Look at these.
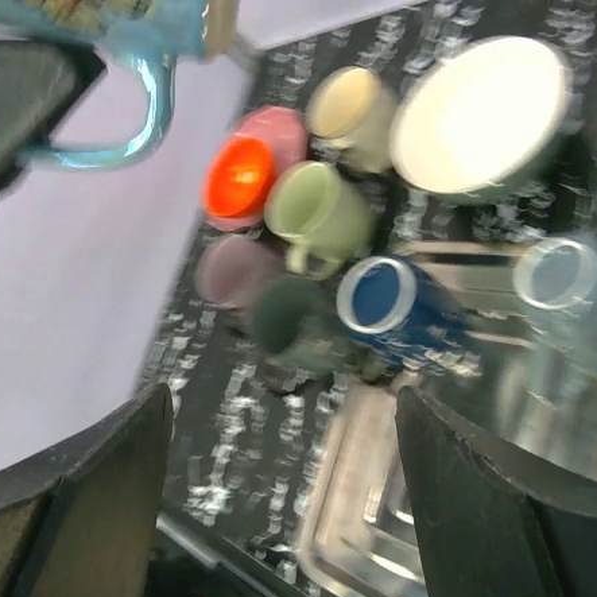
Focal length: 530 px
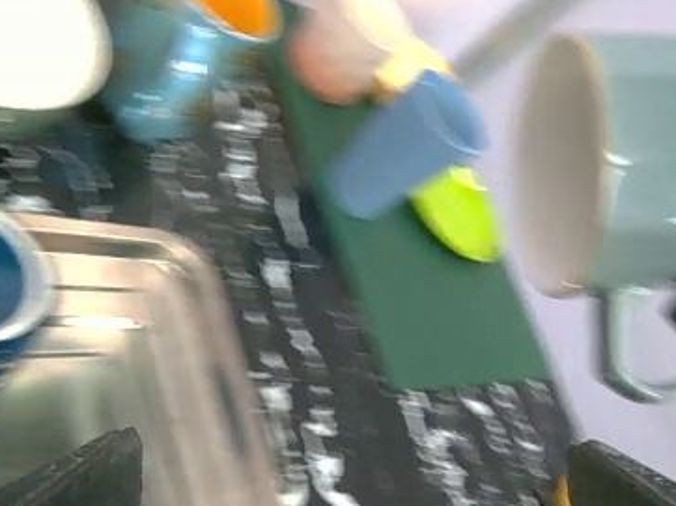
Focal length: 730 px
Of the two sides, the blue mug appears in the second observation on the left.
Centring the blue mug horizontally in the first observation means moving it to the left.
